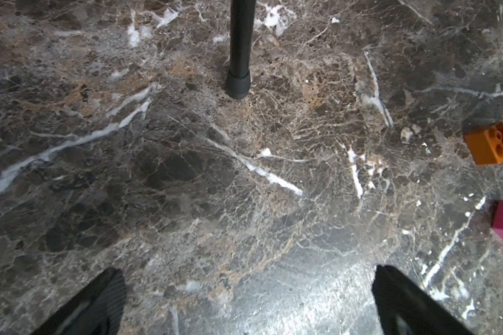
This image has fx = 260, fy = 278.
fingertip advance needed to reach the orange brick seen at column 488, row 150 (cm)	15.2
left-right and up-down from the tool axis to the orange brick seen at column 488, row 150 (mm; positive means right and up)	+235, -40
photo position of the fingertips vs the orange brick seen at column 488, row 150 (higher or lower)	lower
